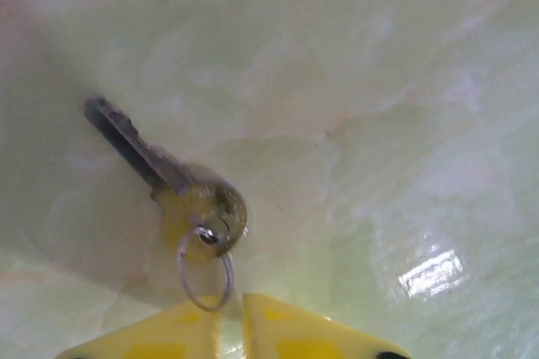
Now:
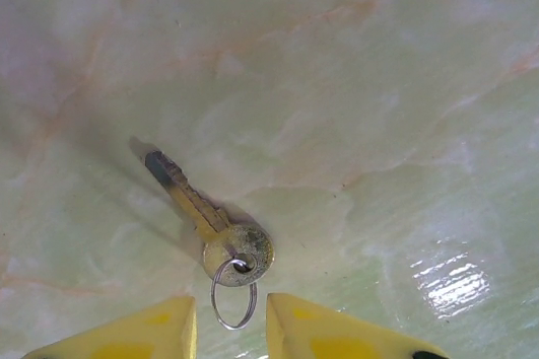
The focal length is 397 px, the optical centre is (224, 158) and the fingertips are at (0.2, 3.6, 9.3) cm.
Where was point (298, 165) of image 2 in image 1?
[273, 110]
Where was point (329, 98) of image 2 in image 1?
[307, 24]
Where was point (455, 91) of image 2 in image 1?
[457, 11]
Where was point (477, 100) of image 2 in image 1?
[483, 22]
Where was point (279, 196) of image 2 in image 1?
[251, 149]
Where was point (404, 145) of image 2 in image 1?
[398, 80]
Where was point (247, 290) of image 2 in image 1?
[220, 264]
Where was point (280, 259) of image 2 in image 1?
[255, 226]
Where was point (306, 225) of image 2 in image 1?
[284, 183]
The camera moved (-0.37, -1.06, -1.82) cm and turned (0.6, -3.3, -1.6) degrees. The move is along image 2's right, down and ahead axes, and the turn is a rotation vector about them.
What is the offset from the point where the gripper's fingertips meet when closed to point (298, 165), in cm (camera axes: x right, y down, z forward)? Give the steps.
Same point in image 1: (273, 110)
Lens distortion: small
Corrected for the turn = (273, 110) rotated by (-0.6, 3.3, 1.6) degrees = (298, 116)
Shift in y = 116 - 165 = -49 px
Pixels from centre = 116 - 158 = -42 px
Depth = (focal length * move down - pixels from centre * move ahead) / shift = (397 * (-1.06) - (-42) * (-1.82)) / (-49) = (-420.82 - 76.44) / (-49) = -497.26 / (-49) = 10.1 cm
Right of the camera = (x - centre x) * depth / focal length = (298 - 224) * 10.1 / 397 = 1.9 cm
Down from the camera = (y - centre y) * depth / focal length = (165 - 158) * 10.1 / 397 = 0.2 cm
Offset = (right, down, depth) - fingertips = (1.9, 0.2, 10.1) - (0.2, 3.6, 9.3) = (1.7, -3.4, 0.8) cm
Would closing now pinch that exact spot? no
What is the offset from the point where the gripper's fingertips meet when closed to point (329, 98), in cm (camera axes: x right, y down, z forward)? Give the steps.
Same point in image 1: (307, 24)
Lens distortion: small
Corrected for the turn = (307, 24) rotated by (-0.6, 3.3, 1.6) degrees = (335, 29)
Shift in y = 29 - 98 = -69 px
Pixels from centre = 29 - 158 = -129 px
Depth = (focal length * move down - pixels from centre * move ahead) / shift = (397 * (-1.06) - (-129) * (-1.82)) / (-69) = (-420.82 - 234.78) / (-69) = -655.6 / (-69) = 9.5 cm
Right of the camera = (x - centre x) * depth / focal length = (329 - 224) * 9.5 / 397 = 2.5 cm
Down from the camera = (y - centre y) * depth / focal length = (98 - 158) * 9.5 / 397 = -1.4 cm
Offset = (right, down, depth) - fingertips = (2.5, -1.4, 9.5) - (0.2, 3.6, 9.3) = (2.3, -5.0, 0.2) cm
Would closing now pinch that exact spot? no
